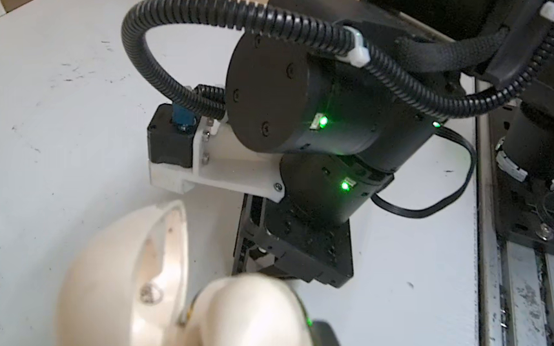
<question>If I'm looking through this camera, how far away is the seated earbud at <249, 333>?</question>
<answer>6.7 cm</answer>
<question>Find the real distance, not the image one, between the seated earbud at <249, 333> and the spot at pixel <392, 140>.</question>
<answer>17.8 cm</answer>
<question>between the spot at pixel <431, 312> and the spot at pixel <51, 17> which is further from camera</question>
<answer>the spot at pixel <51, 17></answer>
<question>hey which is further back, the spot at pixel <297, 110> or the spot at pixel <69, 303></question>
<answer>the spot at pixel <297, 110></answer>
